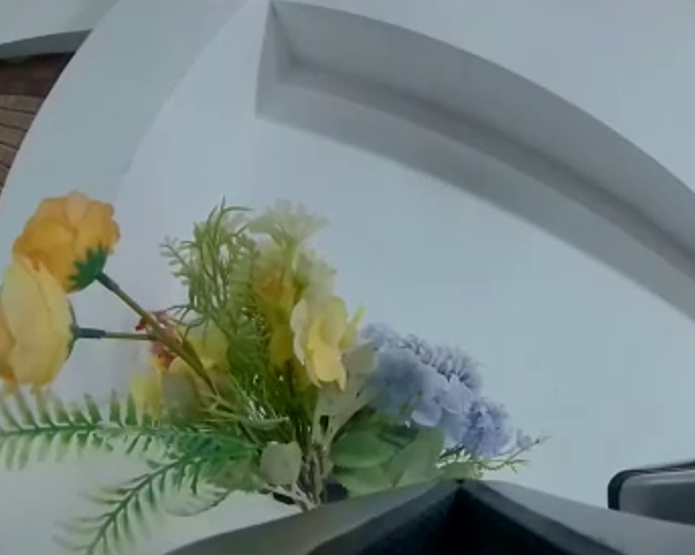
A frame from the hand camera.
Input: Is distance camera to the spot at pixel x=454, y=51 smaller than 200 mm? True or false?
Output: false
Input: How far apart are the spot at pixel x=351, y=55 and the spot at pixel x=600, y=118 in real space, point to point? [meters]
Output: 0.453 m
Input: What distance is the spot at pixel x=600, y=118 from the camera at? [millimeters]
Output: 360 mm
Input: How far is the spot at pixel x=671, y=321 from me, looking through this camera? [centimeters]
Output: 41.5 cm
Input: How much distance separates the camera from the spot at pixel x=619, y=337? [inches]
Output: 17.1 in
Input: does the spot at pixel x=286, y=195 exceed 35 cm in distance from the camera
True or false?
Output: true
